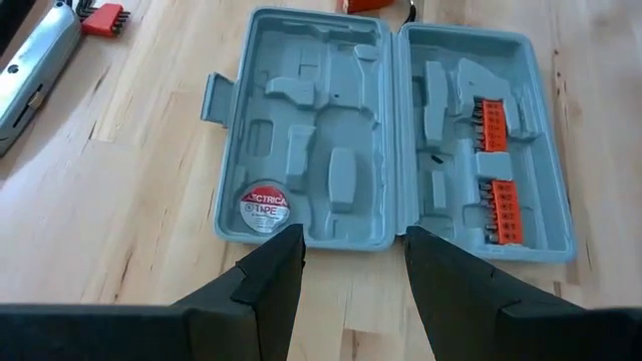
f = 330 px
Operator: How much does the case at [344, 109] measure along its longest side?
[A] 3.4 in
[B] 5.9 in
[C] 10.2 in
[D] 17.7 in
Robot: C
